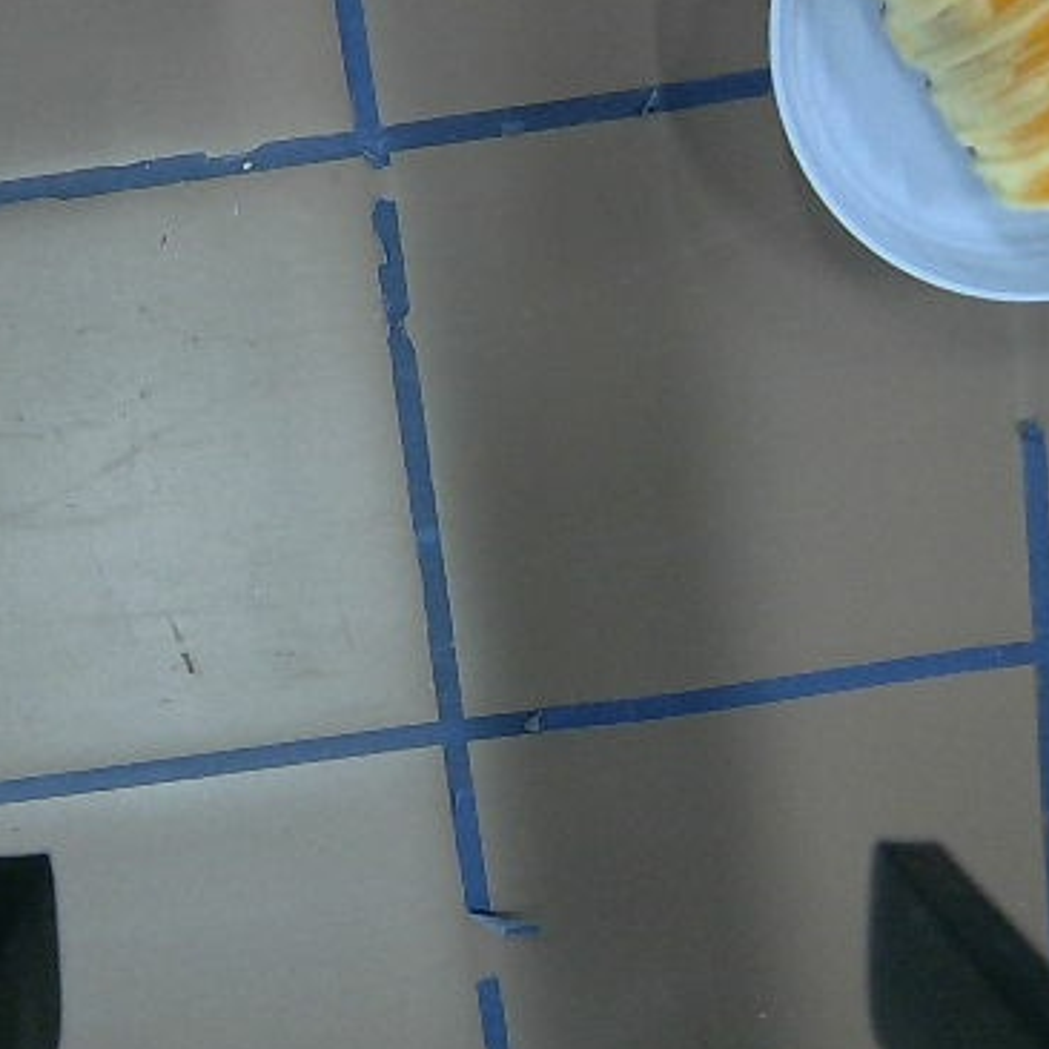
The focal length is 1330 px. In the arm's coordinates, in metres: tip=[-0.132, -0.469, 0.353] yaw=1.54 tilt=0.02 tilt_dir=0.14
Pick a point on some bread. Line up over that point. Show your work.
Bread: pixel (1001, 12)
Spot straight below the gripper: (384, 427)
Offset right in the picture ~ 0.209 m
Offset up in the picture ~ 0.144 m
Picture right, in the arm's axes = (cos(yaw), sin(yaw)) = (cos(1.54), sin(1.54)) = (0.031, 1.000)
Picture up, in the arm's axes = (-sin(yaw), cos(yaw)) = (-1.000, 0.031)
Move = offset right * picture right + offset up * picture up = 0.209 * (0.031, 1.000) + 0.144 * (-1.000, 0.031) = (-0.138, 0.213) m
Goal = tip + move = (-0.132, -0.469) + (-0.138, 0.213) = (-0.270, -0.256) m
Length of the move = sqrt((-0.138)**2 + 0.213**2) = 0.254 m
Lined up before the move (within 0.02 m)? 0.254 >= 0.02, so no
